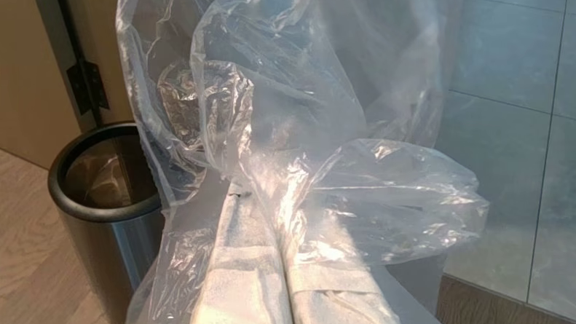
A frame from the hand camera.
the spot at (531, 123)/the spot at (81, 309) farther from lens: spot at (531, 123)
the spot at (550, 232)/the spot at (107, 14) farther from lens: spot at (550, 232)
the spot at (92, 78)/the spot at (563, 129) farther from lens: spot at (563, 129)
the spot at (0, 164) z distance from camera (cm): 107
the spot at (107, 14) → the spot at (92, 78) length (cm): 16
